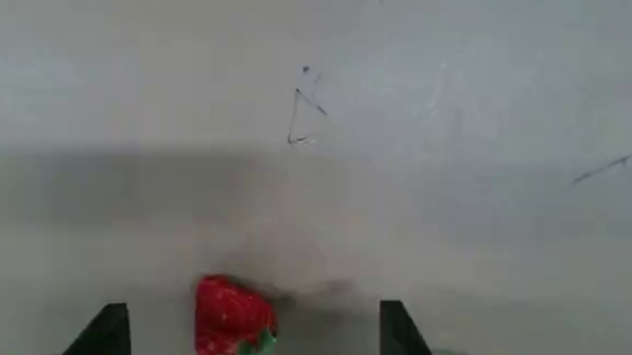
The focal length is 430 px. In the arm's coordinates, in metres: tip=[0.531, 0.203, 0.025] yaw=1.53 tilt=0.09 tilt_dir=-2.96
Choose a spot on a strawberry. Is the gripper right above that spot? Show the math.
Strawberry: at (233, 322)
Where the gripper would land: (259, 300)
Error right in the image ~ -0.009 m
Error up in the image ~ -0.006 m
Image right, in the arm's axes = (cos(yaw), sin(yaw)) = (cos(1.53), sin(1.53)) = (0.041, 0.999)
Image up, in the arm's axes = (-sin(yaw), cos(yaw)) = (-0.999, 0.041)
Move = error right * image right + error up * image up = -0.009 * (0.041, 0.999) + (-0.006) * (-0.999, 0.041) = (0.006, -0.009) m
New position = tip + move = (0.531, 0.203) + (0.006, -0.009) = (0.537, 0.194) m
Distance to move = sqrt(0.006**2 + (-0.009)**2) = 0.011 m
Lined up (within 0.02 m)? 0.011 < 0.02, so yes
